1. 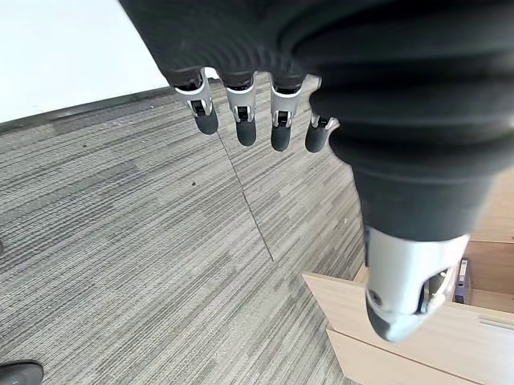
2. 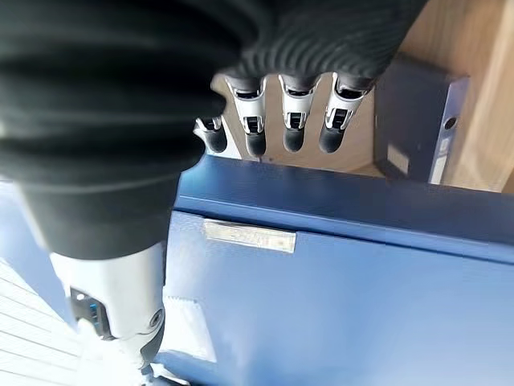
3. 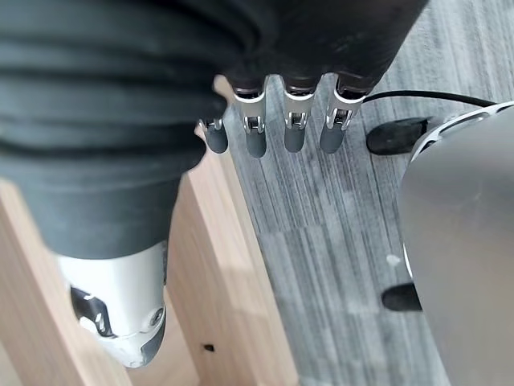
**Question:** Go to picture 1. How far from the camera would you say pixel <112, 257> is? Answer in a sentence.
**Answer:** The estimated depth of pixel <112, 257> from the camera is 570 mm.

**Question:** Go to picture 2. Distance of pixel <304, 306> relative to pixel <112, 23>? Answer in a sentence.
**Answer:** Pixel <304, 306> lies at a distance from pixel <112, 23> of about 145 mm.

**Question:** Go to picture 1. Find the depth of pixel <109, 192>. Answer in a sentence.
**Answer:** The depth of pixel <109, 192> is 573 mm.

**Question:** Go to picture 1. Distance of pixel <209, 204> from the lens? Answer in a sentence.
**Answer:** The estimated depth of pixel <209, 204> from the camera is 758 mm.

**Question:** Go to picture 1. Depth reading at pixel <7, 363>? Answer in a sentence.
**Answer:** In camera coordinates, pixel <7, 363> has a depth of 441 mm.

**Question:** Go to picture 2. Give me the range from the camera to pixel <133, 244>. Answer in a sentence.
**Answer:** The distance from the camera to pixel <133, 244> comes out to 78 mm.

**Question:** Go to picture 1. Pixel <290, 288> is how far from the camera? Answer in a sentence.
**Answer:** Looking through the camera, pixel <290, 288> is about 1026 mm away.

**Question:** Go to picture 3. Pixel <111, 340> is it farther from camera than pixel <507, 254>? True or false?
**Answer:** False

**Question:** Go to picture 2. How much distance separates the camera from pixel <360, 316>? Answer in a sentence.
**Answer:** Measured from the camera, pixel <360, 316> is 137 mm away.

